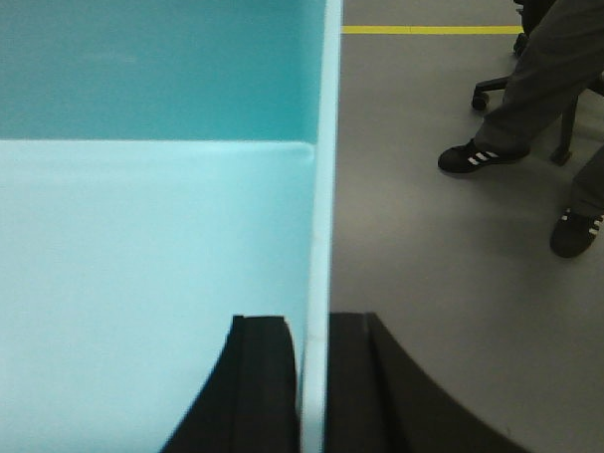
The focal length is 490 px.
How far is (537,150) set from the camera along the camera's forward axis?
1.646m

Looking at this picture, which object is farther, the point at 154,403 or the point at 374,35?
the point at 374,35

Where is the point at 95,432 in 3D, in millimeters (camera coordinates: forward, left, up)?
(226, 93, -92)

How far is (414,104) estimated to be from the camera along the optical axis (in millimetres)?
1783

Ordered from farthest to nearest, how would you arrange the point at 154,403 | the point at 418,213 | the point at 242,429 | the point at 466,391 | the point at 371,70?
the point at 371,70, the point at 418,213, the point at 466,391, the point at 154,403, the point at 242,429

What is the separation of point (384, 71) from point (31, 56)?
1760 mm

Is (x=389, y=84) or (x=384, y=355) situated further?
(x=389, y=84)

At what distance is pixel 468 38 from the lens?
203.0 cm

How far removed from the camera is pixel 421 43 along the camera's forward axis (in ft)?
6.528

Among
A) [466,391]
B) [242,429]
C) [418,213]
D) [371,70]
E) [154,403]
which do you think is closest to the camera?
[242,429]

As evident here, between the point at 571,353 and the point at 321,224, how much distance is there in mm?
1335

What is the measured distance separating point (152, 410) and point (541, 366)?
1.216 m

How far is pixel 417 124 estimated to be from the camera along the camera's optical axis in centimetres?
170.7

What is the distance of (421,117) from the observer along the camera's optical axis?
172.6 centimetres

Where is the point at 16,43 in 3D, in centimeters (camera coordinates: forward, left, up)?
(24.2, 14.0, 9.0)

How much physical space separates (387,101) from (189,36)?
1.612 meters

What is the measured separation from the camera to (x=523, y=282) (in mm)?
1358

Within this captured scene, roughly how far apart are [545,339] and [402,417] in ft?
4.429

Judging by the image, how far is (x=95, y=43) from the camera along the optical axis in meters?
0.245

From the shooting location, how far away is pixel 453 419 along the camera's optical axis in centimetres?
8.0

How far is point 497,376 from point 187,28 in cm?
119.6

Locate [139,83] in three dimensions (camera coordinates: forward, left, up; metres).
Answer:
(0.255, 0.084, 0.074)

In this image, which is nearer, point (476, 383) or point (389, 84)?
point (476, 383)
